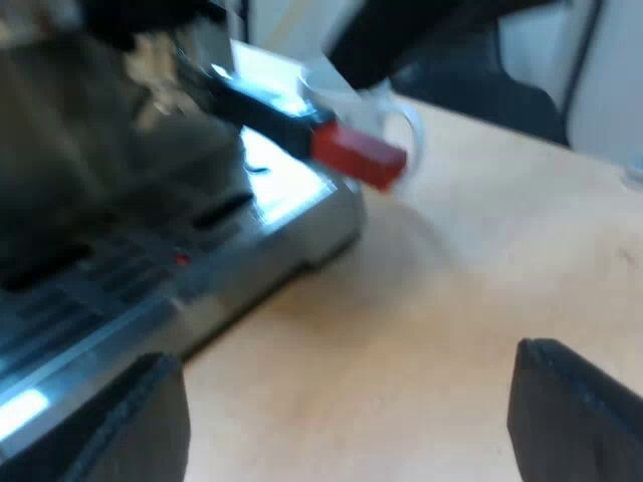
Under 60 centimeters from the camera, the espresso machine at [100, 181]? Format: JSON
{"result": true}

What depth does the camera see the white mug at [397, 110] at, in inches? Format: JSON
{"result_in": 20.1}

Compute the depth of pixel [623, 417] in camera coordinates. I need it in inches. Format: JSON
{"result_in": 3.4}

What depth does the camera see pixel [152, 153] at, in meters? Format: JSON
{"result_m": 0.453}

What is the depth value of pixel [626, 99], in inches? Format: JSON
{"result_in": 51.7}

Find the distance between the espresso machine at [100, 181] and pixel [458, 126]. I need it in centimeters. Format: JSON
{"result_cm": 39.6}

